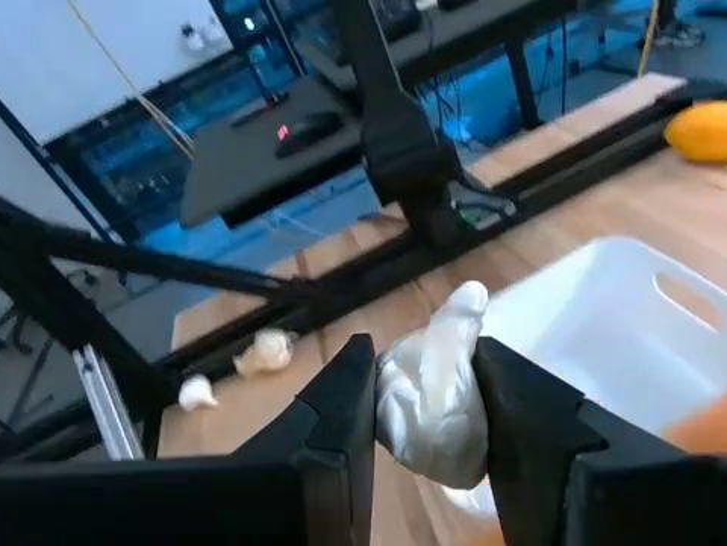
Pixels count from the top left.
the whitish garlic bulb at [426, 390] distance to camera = 3.7 inches
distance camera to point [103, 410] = 18.7 inches
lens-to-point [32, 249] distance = 17.1 inches
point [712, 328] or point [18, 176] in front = Point [712, 328]
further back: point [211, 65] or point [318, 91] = Point [211, 65]
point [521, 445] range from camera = 3.0 inches
